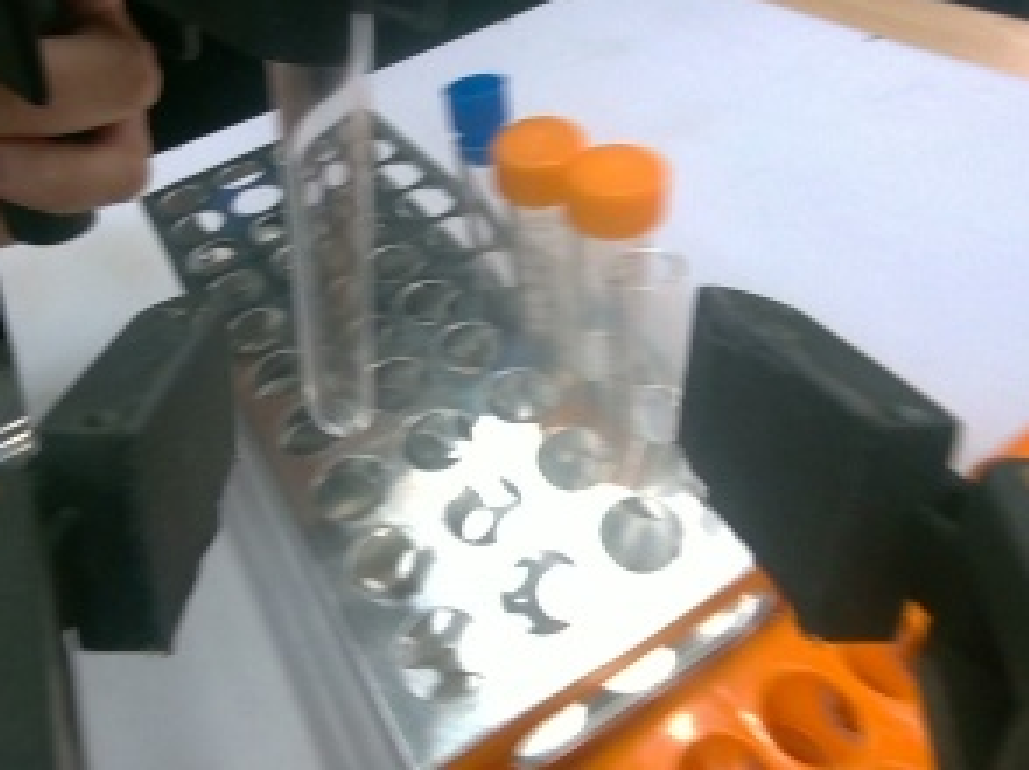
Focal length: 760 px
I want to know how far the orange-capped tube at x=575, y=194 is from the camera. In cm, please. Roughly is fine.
Roughly 16 centimeters
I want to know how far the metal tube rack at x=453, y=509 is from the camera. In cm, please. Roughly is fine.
Roughly 17 centimeters
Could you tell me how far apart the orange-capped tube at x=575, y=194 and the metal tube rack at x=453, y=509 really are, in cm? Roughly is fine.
Roughly 7 centimeters
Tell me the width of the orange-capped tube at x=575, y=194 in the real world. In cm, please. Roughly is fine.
Roughly 2 centimeters
